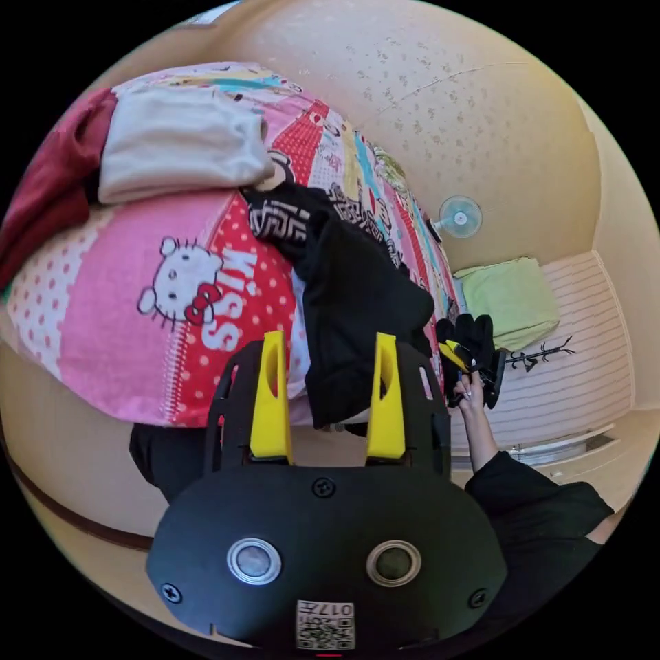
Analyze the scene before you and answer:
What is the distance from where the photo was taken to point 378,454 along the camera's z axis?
62 mm

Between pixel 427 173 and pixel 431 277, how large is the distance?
1.158 meters

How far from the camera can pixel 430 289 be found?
842 millimetres

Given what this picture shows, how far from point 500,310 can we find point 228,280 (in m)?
2.729

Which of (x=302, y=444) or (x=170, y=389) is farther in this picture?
(x=302, y=444)

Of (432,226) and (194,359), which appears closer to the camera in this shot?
(194,359)

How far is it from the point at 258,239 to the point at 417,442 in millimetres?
264

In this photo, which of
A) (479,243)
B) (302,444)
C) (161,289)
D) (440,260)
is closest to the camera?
(161,289)

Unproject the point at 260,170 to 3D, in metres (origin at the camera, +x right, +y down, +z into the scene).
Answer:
(-0.106, -0.247, 0.211)

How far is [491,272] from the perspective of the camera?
1978 millimetres

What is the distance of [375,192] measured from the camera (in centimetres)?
67.3

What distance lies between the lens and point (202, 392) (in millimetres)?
157

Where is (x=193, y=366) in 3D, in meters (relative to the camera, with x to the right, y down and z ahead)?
(-0.130, 0.027, 0.152)

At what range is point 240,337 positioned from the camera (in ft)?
0.611

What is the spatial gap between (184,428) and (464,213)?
2040 mm

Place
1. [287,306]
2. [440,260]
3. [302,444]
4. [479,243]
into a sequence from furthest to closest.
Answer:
[479,243] > [440,260] > [302,444] > [287,306]

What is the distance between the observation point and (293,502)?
4.2cm

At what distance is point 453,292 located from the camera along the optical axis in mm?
1328

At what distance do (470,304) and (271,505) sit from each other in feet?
8.978

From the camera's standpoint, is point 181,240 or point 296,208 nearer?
point 181,240

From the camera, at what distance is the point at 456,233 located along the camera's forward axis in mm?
1401

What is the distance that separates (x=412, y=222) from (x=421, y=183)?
0.806 m

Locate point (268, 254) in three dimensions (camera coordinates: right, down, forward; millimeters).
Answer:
(-83, -107, 229)
